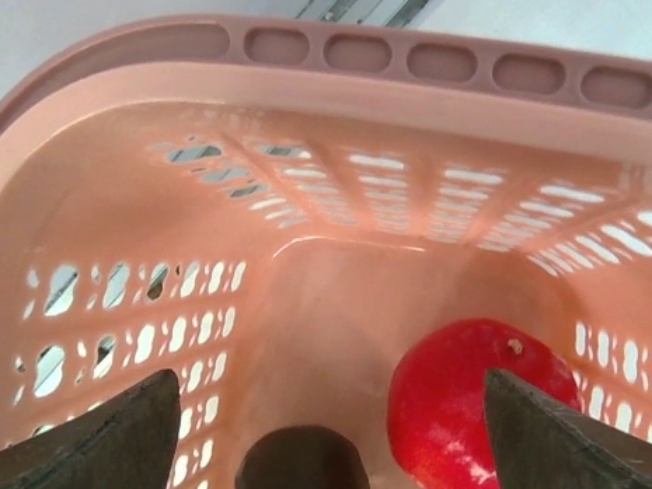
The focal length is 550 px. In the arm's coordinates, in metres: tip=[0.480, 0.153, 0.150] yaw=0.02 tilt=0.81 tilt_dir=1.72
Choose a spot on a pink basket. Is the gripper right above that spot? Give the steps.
Pink basket: pixel (476, 56)
Where the gripper would land: (368, 335)
Offset right in the picture ≈ 0.033 m
Offset up in the picture ≈ 0.067 m
Picture right, in the arm's axes = (cos(yaw), sin(yaw)) = (cos(0.02), sin(0.02)) = (1.000, 0.020)
Picture up, in the arm's axes = (-sin(yaw), cos(yaw)) = (-0.020, 1.000)
Move = offset right × picture right + offset up × picture up = 0.033 × (1.000, 0.020) + 0.067 × (-0.020, 1.000) = (0.032, 0.068) m
Goal = tip + move = (0.480, 0.153) + (0.032, 0.068) = (0.512, 0.221) m
Length of the move = √(0.032² + 0.068²) = 0.075 m
Lined up (within 0.02 m)? 0.075 ≥ 0.02, so no
